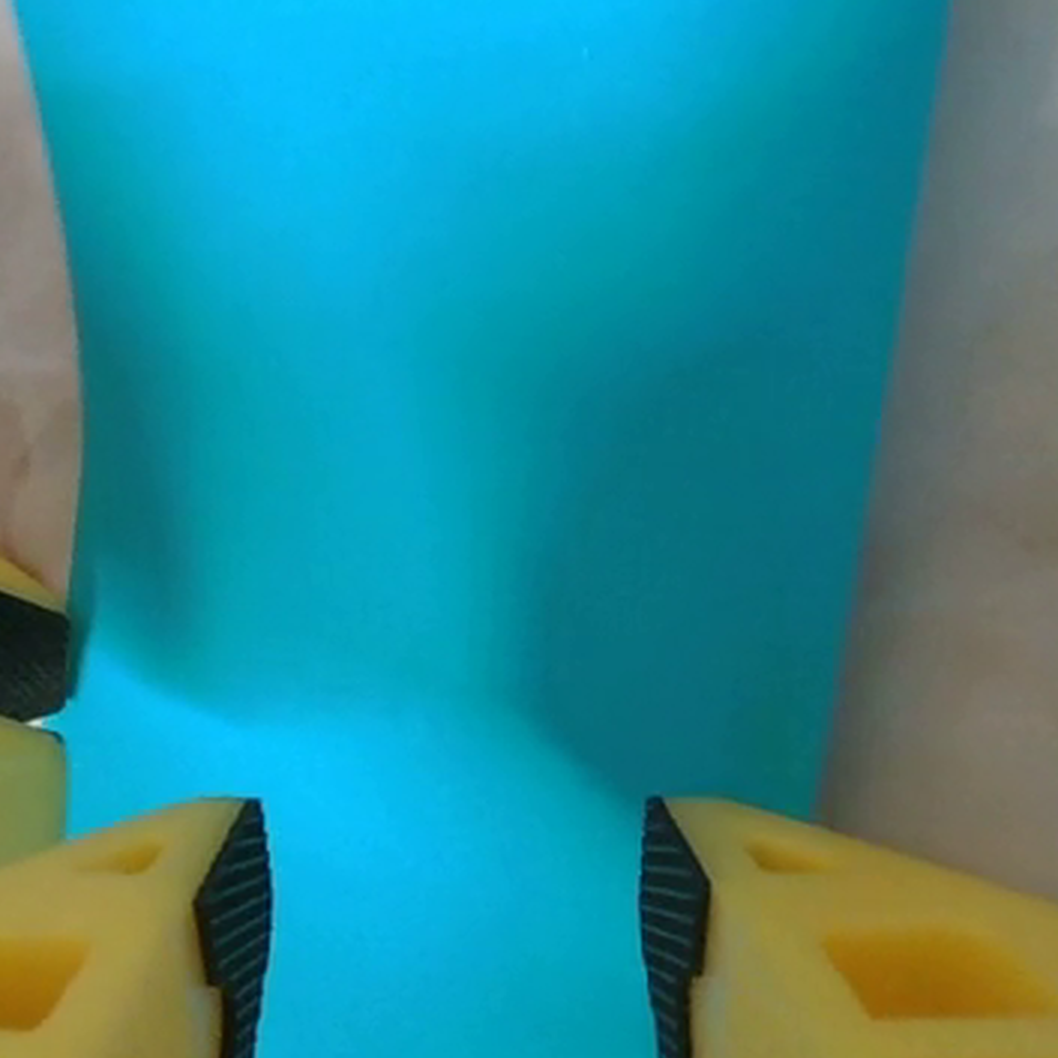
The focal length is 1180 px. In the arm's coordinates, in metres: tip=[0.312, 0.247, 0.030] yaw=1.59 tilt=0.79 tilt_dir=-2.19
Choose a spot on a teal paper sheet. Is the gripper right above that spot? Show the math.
Teal paper sheet: at (487, 163)
Going straight down, the gripper lands at: (591, 788)
Offset right in the image ~ -0.008 m
Offset up in the image ~ 0.057 m
Image right, in the arm's axes = (cos(yaw), sin(yaw)) = (cos(1.59), sin(1.59)) = (-0.019, 1.000)
Image up, in the arm's axes = (-sin(yaw), cos(yaw)) = (-1.000, -0.019)
Move = offset right * image right + offset up * image up = -0.008 * (-0.019, 1.000) + 0.057 * (-1.000, -0.019) = (-0.057, -0.009) m
Target = tip + move = (0.312, 0.247) + (-0.057, -0.009) = (0.255, 0.238) m
Distance to move = sqrt((-0.057)**2 + (-0.009)**2) = 0.058 m
Lined up (within 0.02 m)? 0.058 >= 0.02, so no
